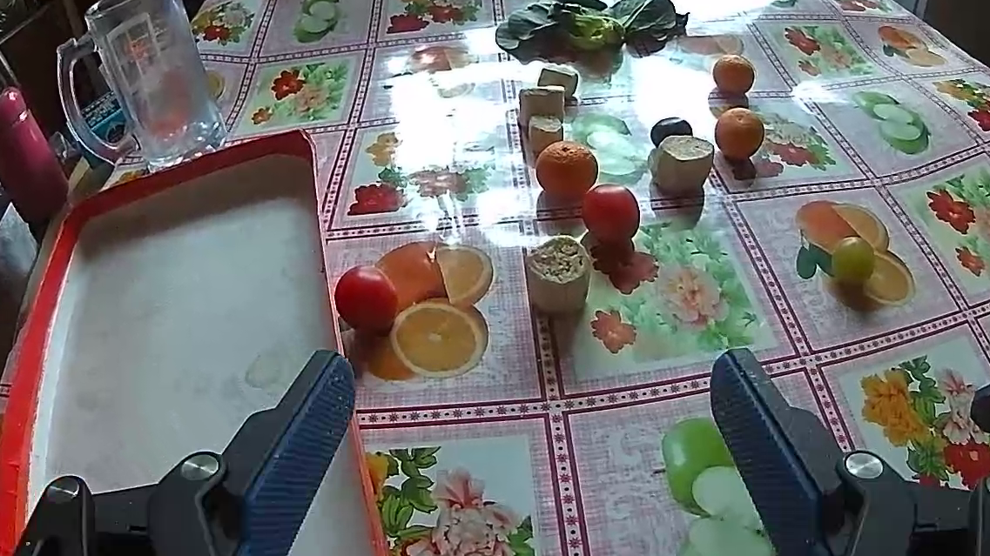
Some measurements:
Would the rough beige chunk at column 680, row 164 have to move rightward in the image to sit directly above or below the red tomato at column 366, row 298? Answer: no
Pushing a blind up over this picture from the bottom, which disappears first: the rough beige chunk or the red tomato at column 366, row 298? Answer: the red tomato
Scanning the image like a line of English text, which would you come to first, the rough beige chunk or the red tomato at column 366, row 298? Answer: the red tomato
